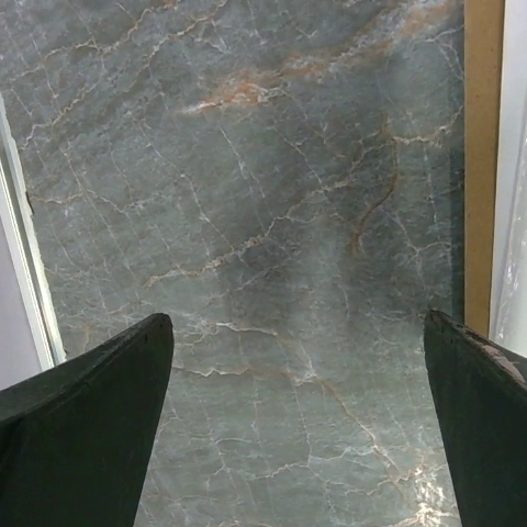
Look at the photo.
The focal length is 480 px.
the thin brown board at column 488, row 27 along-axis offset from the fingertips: 4.0cm
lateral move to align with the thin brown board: 4.9cm right
